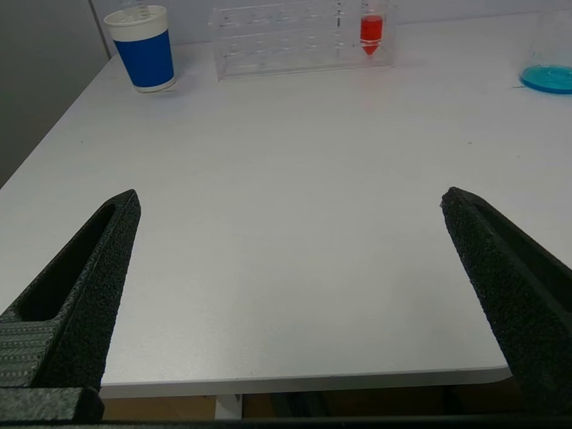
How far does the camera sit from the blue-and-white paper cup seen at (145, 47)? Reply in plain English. That's 46.7cm.
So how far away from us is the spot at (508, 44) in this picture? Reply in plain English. The camera is 53.6cm from the spot at (508, 44).
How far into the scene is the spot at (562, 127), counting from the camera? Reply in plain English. I'd say 37.7cm.
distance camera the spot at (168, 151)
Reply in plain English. 39.6cm or so.
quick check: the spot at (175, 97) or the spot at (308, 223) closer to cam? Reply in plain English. Should be the spot at (308, 223).
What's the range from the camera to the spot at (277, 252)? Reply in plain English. I'd say 28.3cm.
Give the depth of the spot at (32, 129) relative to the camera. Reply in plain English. It's about 83.9cm away.
